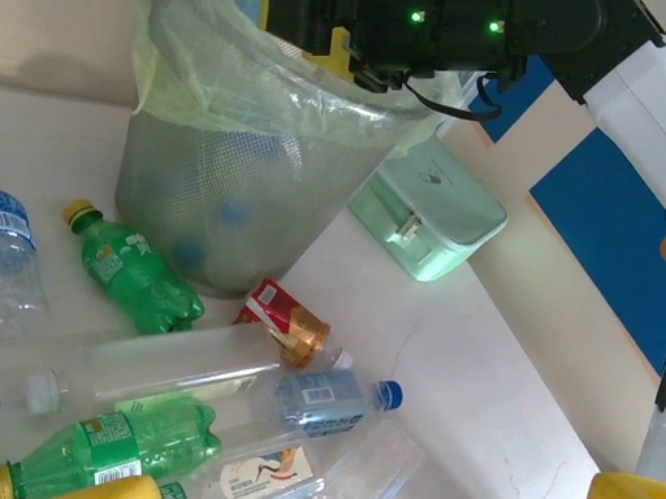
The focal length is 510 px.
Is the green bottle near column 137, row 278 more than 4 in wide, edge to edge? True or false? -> false
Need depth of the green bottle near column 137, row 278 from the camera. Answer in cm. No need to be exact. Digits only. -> 46
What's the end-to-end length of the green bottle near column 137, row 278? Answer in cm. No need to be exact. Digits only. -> 16
